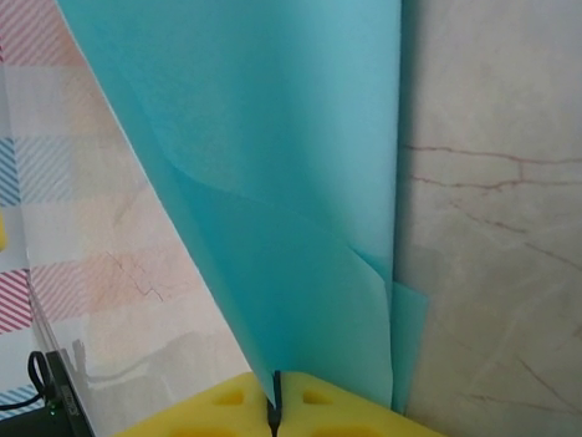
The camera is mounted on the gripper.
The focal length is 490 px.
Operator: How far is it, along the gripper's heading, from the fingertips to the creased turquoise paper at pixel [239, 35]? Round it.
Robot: Approx. 0.02 m
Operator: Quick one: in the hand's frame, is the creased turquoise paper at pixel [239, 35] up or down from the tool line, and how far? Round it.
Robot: 0.06 m up
